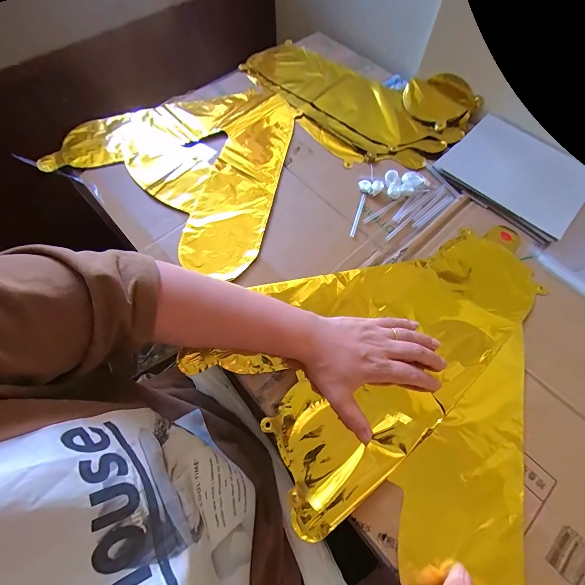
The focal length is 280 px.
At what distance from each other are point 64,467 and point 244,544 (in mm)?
236

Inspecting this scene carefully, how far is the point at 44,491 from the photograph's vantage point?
0.497 ft

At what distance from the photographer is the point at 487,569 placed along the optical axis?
10.21 inches

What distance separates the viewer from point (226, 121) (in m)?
0.489

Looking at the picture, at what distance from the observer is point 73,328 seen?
0.696ft

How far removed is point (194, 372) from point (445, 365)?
0.939 feet

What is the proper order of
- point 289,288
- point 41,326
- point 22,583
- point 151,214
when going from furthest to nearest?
1. point 151,214
2. point 289,288
3. point 41,326
4. point 22,583

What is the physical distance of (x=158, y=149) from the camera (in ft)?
1.490

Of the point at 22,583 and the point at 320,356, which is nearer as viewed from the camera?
the point at 22,583

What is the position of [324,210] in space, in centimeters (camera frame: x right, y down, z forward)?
(4.7, -12.3, 42.4)

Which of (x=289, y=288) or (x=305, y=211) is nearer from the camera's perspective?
(x=289, y=288)

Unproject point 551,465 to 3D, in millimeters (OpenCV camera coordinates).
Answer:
(265, 177, 291)

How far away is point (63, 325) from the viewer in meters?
0.207

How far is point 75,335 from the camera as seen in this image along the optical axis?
0.701ft

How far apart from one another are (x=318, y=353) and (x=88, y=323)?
0.203 m

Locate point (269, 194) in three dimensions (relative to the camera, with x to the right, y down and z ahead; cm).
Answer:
(-3.5, -14.8, 42.8)

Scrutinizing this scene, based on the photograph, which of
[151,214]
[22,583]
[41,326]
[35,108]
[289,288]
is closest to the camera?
[22,583]

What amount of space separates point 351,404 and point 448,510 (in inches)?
5.50

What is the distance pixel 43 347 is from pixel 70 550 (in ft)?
0.401

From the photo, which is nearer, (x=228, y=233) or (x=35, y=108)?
(x=228, y=233)

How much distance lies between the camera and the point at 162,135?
467mm

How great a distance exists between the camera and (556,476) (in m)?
0.286

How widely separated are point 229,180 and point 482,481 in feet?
1.571
